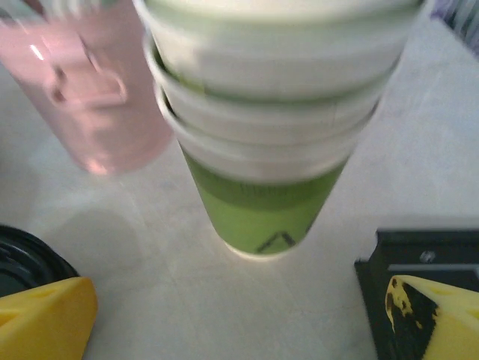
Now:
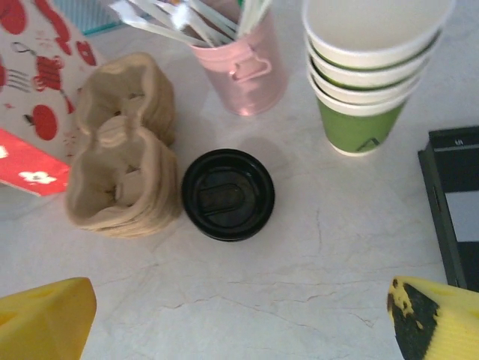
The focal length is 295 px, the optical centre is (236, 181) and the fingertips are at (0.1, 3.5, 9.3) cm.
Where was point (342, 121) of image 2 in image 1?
[223, 189]
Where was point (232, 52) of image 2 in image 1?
[44, 41]
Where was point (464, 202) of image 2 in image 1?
out of view
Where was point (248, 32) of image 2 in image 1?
[77, 12]
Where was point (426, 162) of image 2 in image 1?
[372, 282]
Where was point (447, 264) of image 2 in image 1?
out of view
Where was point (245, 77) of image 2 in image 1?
[79, 99]
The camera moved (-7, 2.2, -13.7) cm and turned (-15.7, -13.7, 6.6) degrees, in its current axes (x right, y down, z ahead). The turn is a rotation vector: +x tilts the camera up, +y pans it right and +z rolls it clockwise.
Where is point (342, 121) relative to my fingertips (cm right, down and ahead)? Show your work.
In image 1: (223, 189)
Lens distortion: small
With the camera's turn undone = (223, 189) rotated by (15.7, 13.7, -6.6) degrees = (291, 103)
Disparity in x = 291 - 342 = -51 px
Pixels from centre = 291 - 236 = 55 px
Depth = (focal length * move right - pixels from centre * move ahead) / disparity = (295 * (-7) - 55 * (-13.7)) / (-51) = (-2065 - (-753.5)) / (-51) = -1311.5 / (-51) = 25.7 cm
Right of the camera = (x - centre x) * depth / focal length = (342 - 236) * 25.7 / 295 = 9.2 cm
Down from the camera = (y - centre y) * depth / focal length = (121 - 181) * 25.7 / 295 = -5.2 cm
From the fingertips = (right, down, depth) - fingertips = (9.2, -5.2, 25.7) - (0.1, 3.5, 9.3) = (9.1, -8.7, 16.4) cm
Would closing now pinch that exact spot? no
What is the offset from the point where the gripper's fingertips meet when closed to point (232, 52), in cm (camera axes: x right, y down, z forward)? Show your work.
In image 1: (44, 41)
Lens distortion: small
With the camera's turn undone = (44, 41) rotated by (15.7, 13.7, -6.6) degrees = (91, -25)
Disparity in x = 91 - 232 = -141 px
Pixels from centre = 91 - 236 = -145 px
Depth = (focal length * move right - pixels from centre * move ahead) / disparity = (295 * (-7) - (-145) * (-13.7)) / (-141) = (-2065 - 1986.5) / (-141) = -4051.5 / (-141) = 28.7 cm
Right of the camera = (x - centre x) * depth / focal length = (232 - 236) * 28.7 / 295 = -0.4 cm
Down from the camera = (y - centre y) * depth / focal length = (52 - 181) * 28.7 / 295 = -12.6 cm
From the fingertips = (right, down, depth) - fingertips = (-0.4, -12.6, 28.7) - (0.1, 3.5, 9.3) = (-0.5, -16.1, 19.4) cm
Would closing now pinch that exact spot? no
